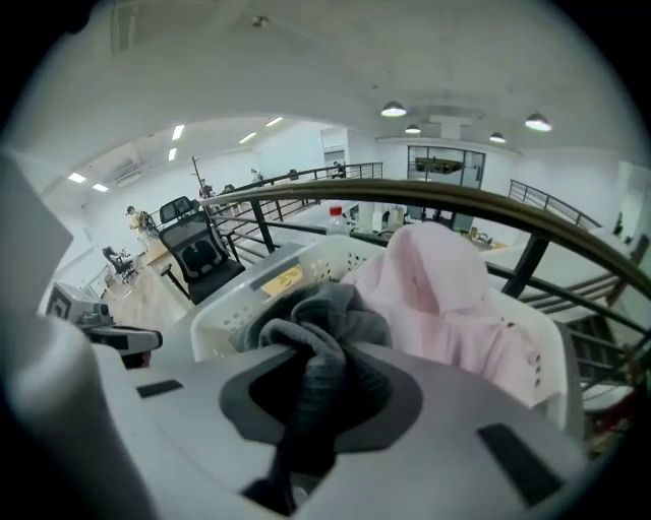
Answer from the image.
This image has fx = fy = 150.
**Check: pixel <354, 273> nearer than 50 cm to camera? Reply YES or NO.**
YES

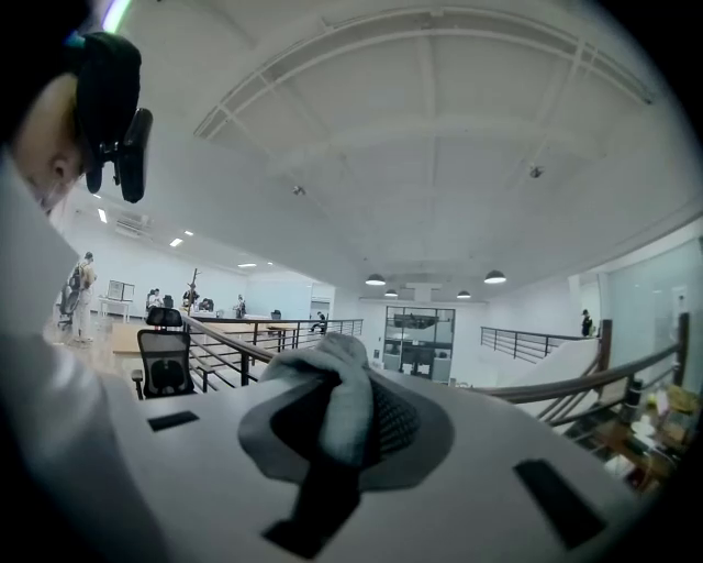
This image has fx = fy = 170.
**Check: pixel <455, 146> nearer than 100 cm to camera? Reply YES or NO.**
NO

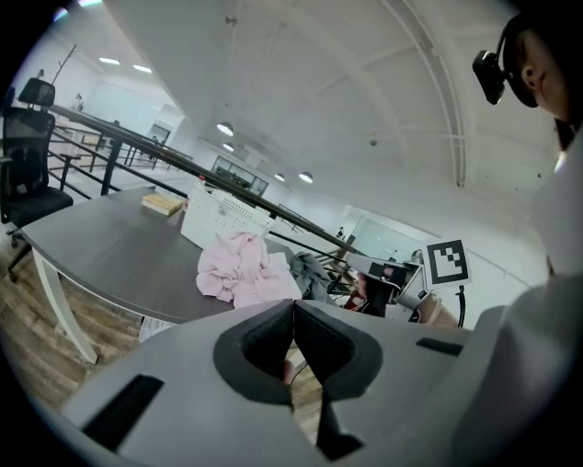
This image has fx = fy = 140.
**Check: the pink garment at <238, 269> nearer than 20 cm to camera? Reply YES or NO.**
NO

